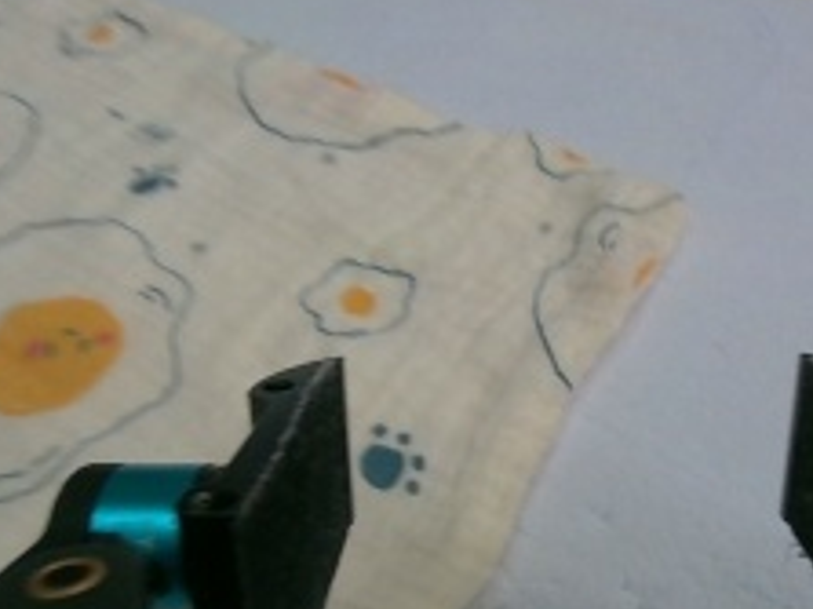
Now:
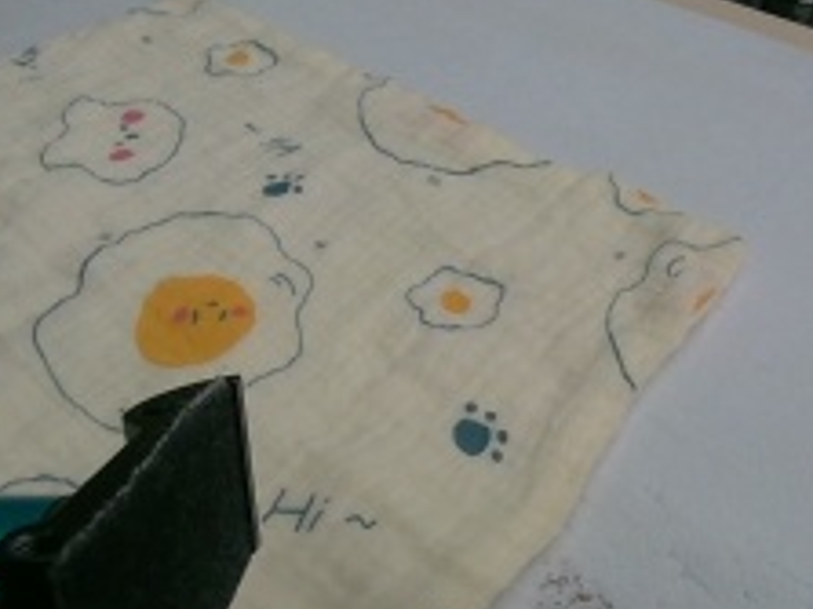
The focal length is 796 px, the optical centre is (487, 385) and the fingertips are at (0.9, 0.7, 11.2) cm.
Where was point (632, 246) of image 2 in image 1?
[559, 216]
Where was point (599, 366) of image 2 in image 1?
[528, 364]
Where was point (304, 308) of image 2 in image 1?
[180, 326]
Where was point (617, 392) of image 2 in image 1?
[551, 393]
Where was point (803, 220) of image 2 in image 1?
[751, 168]
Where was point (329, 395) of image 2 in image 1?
[212, 431]
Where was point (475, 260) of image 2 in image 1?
[380, 250]
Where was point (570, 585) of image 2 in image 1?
out of view
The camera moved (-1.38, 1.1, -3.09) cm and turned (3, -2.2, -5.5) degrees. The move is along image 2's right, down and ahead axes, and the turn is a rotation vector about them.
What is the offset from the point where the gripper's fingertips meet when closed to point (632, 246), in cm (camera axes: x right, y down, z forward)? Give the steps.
Same point in image 1: (559, 216)
Lens distortion: small
Corrected for the turn = (559, 216) rotated by (-3, 2.2, 5.5) degrees = (603, 267)
Parallax in x = 603 - 632 = -29 px
Pixels from centre = 603 - 487 = 116 px
Depth = (focal length × move right - pixels from centre × move ahead) / parallax = (796 × (-1.38) - 116 × (-3.09)) / (-29) = (-1098.48 - (-358.44)) / (-29) = -740.04 / (-29) = 25.5 cm
Right of the camera = (x - centre x) × depth / focal length = (632 - 487) × 25.5 / 796 = 4.6 cm
Down from the camera = (y - centre y) × depth / focal length = (246 - 385) × 25.5 / 796 = -4.5 cm
From the fingertips = (right, down, depth) - fingertips = (4.6, -4.5, 25.5) - (0.9, 0.7, 11.2) = (3.7, -5.2, 14.3) cm
Between the fingers? no
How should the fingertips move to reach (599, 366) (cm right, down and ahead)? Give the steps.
Same point in image 1: (528, 364)
Lens distortion: small
Corrected for the turn = (528, 364) rotated by (-3, 2.2, 5.5) degrees = (559, 411)
Parallax in y = 411 - 366 = 45 px
Pixels from centre = 411 - 385 = 26 px
Depth = (focal length × move down - pixels from centre × move ahead) / parallax = (796 × 1.1 - 26 × (-3.09)) / 45 = (875.6 - (-80.34)) / 45 = 955.94 / 45 = 21.2 cm
Right of the camera = (x - centre x) × depth / focal length = (599 - 487) × 21.2 / 796 = 3.0 cm
Down from the camera = (y - centre y) × depth / focal length = (366 - 385) × 21.2 / 796 = -0.5 cm
From the fingertips = (right, down, depth) - fingertips = (3.0, -0.5, 21.2) - (0.9, 0.7, 11.2) = (2.1, -1.2, 10.0) cm
Between the fingers? no
